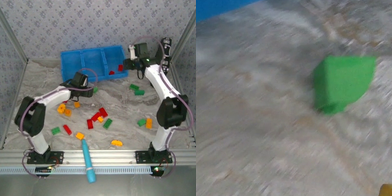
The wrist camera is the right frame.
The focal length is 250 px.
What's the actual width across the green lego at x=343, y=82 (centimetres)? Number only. 3.8
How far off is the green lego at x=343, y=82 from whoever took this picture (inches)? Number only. 6.0
